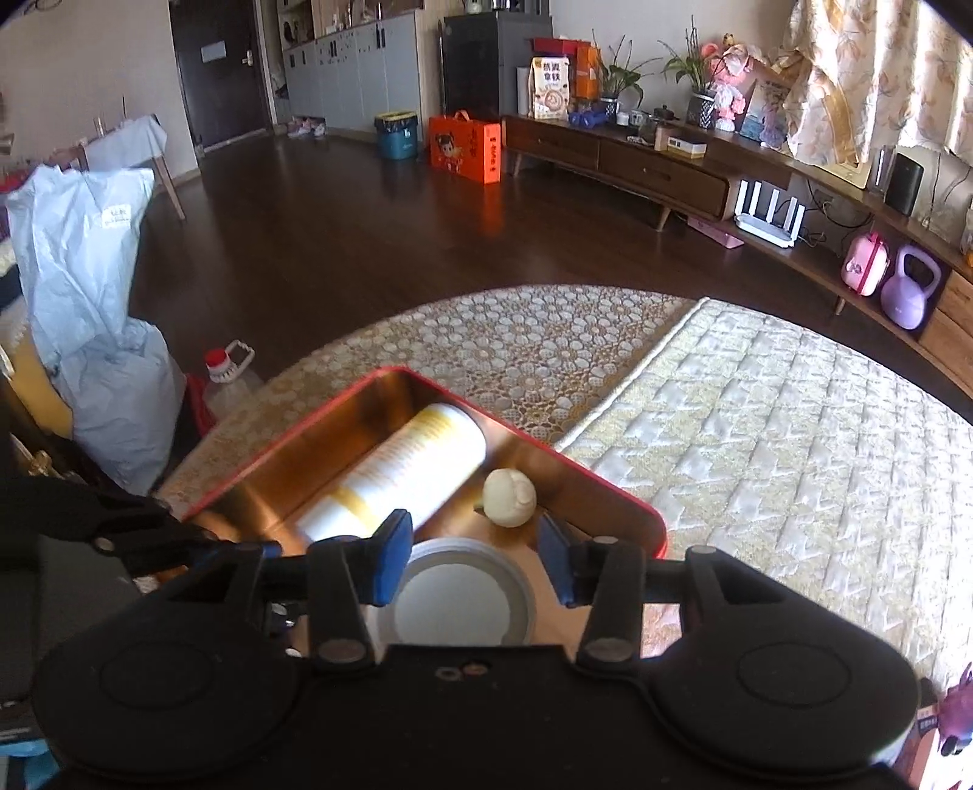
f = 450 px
The quilted cover at 759,437 is placed, relative to the pale garlic-like bulb, to the right in this shot.
toward the quilted cover at 759,437, the camera-relative depth direction for the tray at 608,491: farther
If the robot picked up the quilted cover at 759,437, it would carry it to the white bottle by moving it to the left in the frame.
To reach the white bottle, the tray at 608,491 would have to move horizontally in the image, toward the left.
